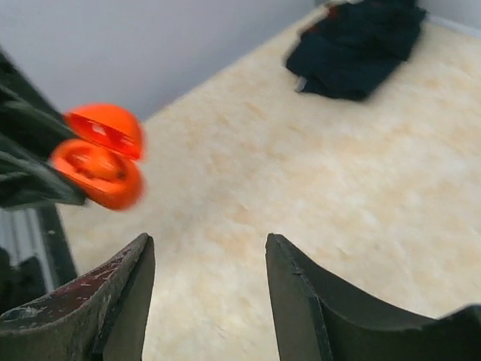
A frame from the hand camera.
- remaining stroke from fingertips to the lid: 5.4 centimeters
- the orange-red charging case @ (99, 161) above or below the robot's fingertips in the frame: above
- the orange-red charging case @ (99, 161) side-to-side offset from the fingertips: left 5.3 centimeters
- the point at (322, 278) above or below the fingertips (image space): below
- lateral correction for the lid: left 4.9 centimeters
